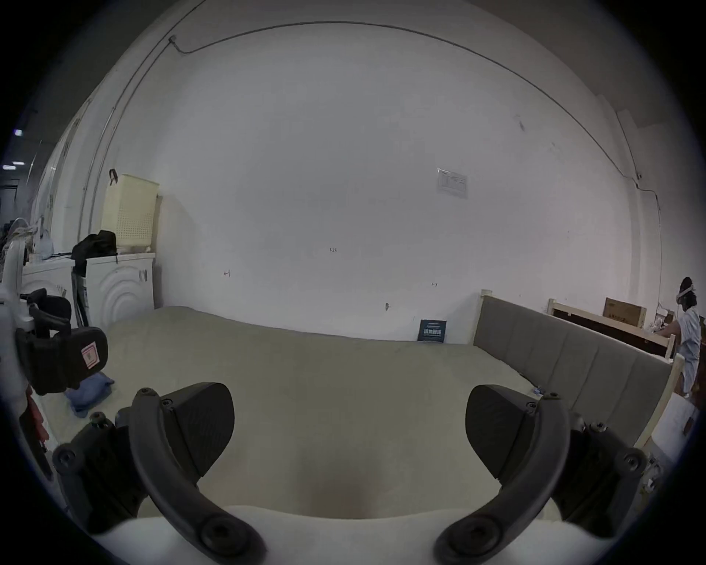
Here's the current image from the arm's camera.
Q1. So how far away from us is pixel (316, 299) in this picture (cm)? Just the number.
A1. 114.6

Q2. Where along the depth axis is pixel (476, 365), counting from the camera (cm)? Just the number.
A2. 81.5

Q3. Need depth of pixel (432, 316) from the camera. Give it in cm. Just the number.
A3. 118.8

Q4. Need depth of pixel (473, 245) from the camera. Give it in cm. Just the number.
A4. 114.8

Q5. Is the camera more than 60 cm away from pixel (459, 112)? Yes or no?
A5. Yes.

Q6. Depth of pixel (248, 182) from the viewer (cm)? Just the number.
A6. 104.5

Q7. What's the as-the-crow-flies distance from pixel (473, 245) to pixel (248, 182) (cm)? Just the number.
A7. 141.4

